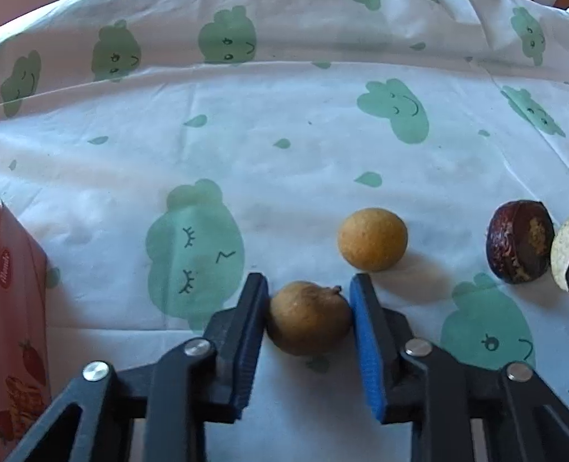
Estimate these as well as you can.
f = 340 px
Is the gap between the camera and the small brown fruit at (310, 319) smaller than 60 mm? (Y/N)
N.
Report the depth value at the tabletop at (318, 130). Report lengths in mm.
182
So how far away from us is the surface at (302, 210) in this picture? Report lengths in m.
0.151
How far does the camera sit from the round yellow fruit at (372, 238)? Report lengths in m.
0.121
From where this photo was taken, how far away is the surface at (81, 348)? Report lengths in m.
0.113
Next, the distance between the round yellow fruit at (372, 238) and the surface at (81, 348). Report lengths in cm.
12.3
